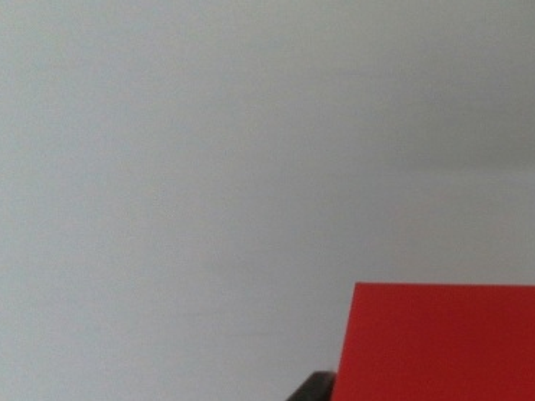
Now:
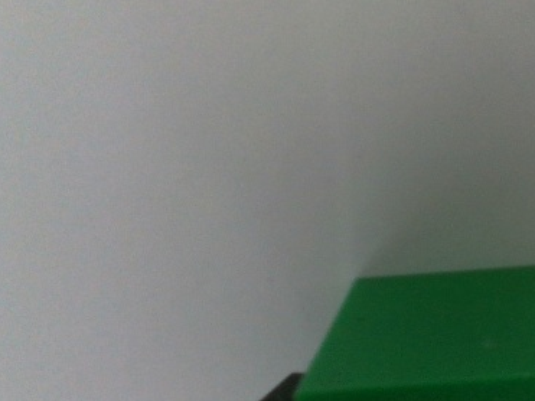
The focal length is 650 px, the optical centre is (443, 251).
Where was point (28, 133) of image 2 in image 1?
out of view
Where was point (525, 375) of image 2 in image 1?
moved
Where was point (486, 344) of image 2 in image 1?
moved
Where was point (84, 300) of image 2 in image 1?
out of view
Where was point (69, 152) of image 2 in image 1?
out of view
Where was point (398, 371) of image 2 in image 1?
moved
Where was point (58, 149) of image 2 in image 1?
out of view
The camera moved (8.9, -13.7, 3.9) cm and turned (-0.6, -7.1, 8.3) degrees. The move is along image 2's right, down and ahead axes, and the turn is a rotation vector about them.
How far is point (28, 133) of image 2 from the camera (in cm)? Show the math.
Match in image 1: out of view, so can't triangulate
Depth by eye: about 13.0 cm
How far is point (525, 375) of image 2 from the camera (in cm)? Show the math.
Match in image 1: it moved, so can't triangulate
Depth by eye: about 8.9 cm
